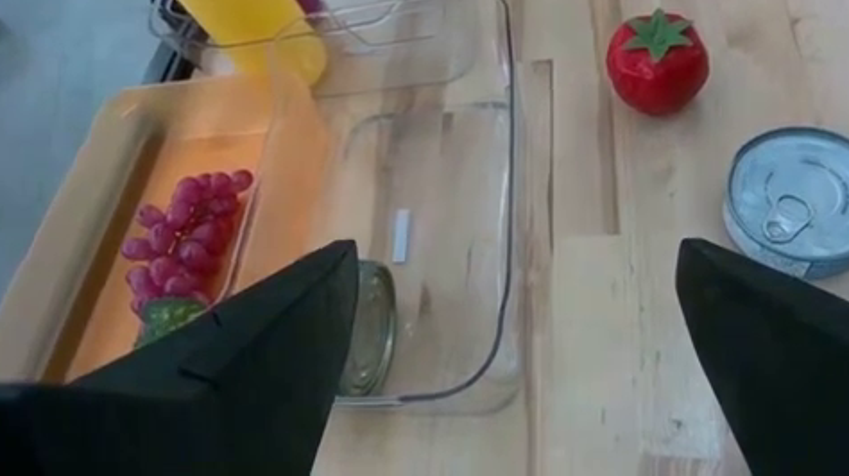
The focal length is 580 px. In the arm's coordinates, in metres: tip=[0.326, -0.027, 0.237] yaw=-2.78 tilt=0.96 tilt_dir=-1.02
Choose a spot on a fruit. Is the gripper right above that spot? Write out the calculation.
Fruit: at (656, 52)
Going straight down, the gripper lands at: (606, 443)
Gap right in the picture ≈ 0.062 m
Gap up in the picture ≈ 0.216 m
Picture right, in the arm's axes = (cos(yaw), sin(yaw)) = (cos(-2.78), sin(-2.78)) = (-0.935, -0.354)
Picture up, in the arm's axes = (-sin(yaw), cos(yaw)) = (0.354, -0.935)
Move = gap right * picture right + gap up * picture up = 0.062 * (-0.935, -0.354) + 0.216 * (0.354, -0.935) = (0.018, -0.224) m
Goal = tip + move = (0.326, -0.027) + (0.018, -0.224) = (0.344, -0.251) m
Distance to move = sqrt(0.018^2 + (-0.224)^2) = 0.225 m
Lined up (within 0.02 m)? 0.225 >= 0.02, so no
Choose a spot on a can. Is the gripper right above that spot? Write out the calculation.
Can: at (808, 206)
Going straight down, the gripper lands at: (606, 443)
Gap right in the picture ≈ 0.128 m
Gap up in the picture ≈ 0.112 m
Picture right, in the arm's axes = (cos(yaw), sin(yaw)) = (cos(-2.78), sin(-2.78)) = (-0.935, -0.354)
Picture up, in the arm's axes = (-sin(yaw), cos(yaw)) = (0.354, -0.935)
Move = gap right * picture right + gap up * picture up = 0.128 * (-0.935, -0.354) + 0.112 * (0.354, -0.935) = (-0.080, -0.150) m
Goal = tip + move = (0.326, -0.027) + (-0.080, -0.150) = (0.246, -0.177) m
Distance to move = sqrt((-0.080)^2 + (-0.150)^2) = 0.170 m
Lined up (within 0.02 m)? 0.170 >= 0.02, so no
